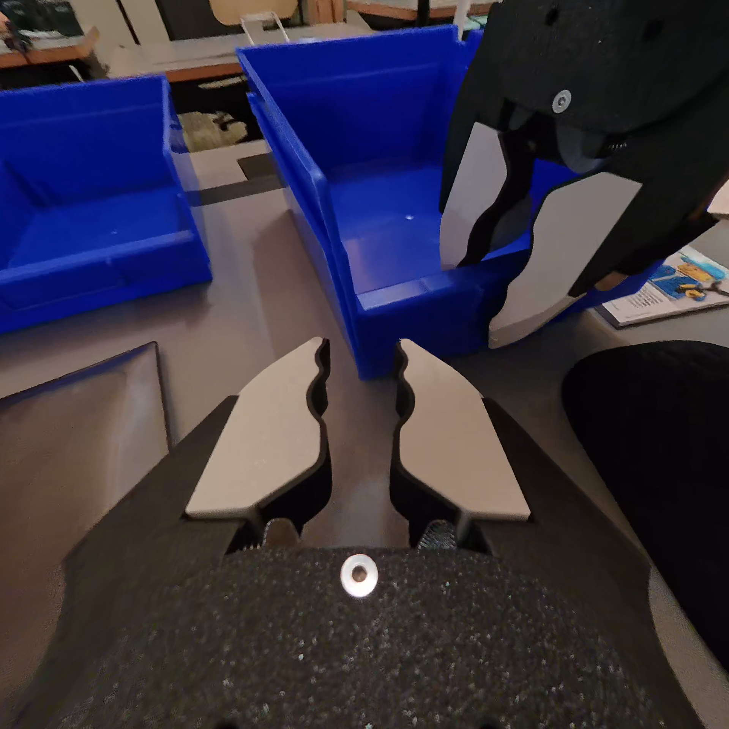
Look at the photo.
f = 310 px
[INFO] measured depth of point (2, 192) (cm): 31.9
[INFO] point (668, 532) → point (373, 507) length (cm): 13.0
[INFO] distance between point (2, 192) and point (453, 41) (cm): 48.3
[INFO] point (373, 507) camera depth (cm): 15.7
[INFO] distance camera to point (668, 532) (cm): 13.3
